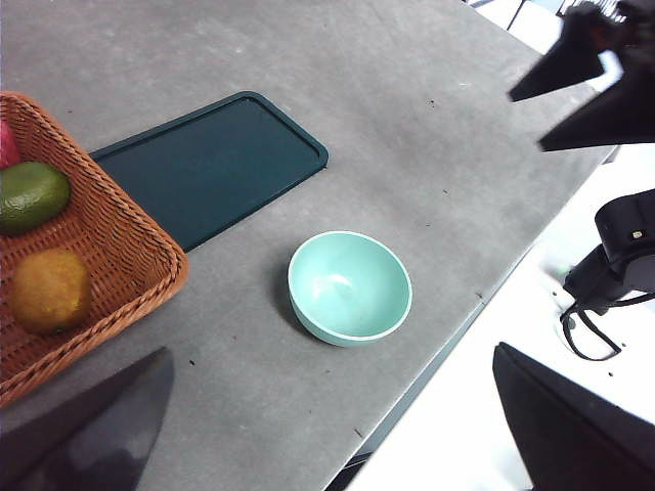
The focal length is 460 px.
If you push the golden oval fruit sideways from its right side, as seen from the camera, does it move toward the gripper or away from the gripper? away from the gripper
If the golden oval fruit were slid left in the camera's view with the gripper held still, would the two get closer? no
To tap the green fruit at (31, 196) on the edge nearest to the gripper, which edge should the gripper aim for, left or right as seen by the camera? right
